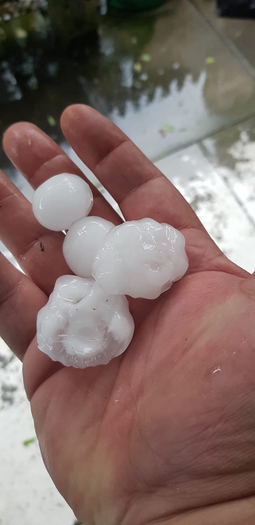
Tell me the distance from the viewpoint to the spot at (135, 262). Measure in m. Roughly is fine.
0.23 metres
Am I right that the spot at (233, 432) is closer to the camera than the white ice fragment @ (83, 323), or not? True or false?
true
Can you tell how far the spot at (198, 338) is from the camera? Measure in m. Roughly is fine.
0.21 metres
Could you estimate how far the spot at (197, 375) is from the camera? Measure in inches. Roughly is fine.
8 inches
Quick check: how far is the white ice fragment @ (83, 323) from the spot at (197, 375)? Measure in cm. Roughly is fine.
5 centimetres
